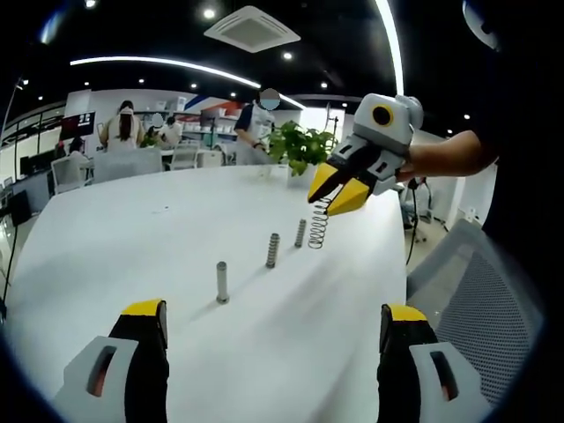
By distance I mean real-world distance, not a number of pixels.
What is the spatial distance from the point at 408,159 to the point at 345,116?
544.2 centimetres

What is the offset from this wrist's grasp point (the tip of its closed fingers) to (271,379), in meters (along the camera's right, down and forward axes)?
(-0.010, 0.088, 0.008)

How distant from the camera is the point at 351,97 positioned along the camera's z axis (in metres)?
3.98

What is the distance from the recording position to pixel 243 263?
11.49 inches

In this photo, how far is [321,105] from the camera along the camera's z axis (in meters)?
4.76

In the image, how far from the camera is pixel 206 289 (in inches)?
8.80

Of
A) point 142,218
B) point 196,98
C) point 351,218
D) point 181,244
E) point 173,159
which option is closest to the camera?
point 181,244

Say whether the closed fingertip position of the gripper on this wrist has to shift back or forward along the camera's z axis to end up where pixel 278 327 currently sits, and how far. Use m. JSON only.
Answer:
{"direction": "forward", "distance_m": 0.071}

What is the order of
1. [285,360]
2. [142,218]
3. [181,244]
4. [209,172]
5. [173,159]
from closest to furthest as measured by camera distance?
1. [285,360]
2. [181,244]
3. [142,218]
4. [209,172]
5. [173,159]

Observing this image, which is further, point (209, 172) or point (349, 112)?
point (349, 112)

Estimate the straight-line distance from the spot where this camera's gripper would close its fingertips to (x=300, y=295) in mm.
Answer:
136

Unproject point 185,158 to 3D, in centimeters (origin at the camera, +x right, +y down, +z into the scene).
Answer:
(-153.1, -99.9, 267.0)

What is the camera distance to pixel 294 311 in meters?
0.21

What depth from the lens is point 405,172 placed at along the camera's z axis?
0.23 metres

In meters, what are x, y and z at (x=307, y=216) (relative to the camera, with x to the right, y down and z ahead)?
(0.083, -0.008, 0.533)

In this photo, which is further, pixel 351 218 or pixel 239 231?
pixel 351 218

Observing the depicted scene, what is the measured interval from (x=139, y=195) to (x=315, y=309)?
2.162 feet

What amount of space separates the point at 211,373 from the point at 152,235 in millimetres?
296

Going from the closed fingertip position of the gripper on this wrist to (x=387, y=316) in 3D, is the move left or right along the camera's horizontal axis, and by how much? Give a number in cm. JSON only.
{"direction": "right", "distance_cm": 5.8}

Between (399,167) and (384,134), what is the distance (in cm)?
4.5

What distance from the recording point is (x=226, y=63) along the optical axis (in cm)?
318.1

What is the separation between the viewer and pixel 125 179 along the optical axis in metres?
0.73

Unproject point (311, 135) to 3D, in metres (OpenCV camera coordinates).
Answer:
(0.159, -0.409, 0.836)

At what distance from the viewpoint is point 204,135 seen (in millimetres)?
3941

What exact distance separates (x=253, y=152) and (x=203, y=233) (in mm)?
1366

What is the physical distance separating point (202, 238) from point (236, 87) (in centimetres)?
571.7

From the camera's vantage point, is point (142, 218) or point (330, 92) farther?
point (330, 92)
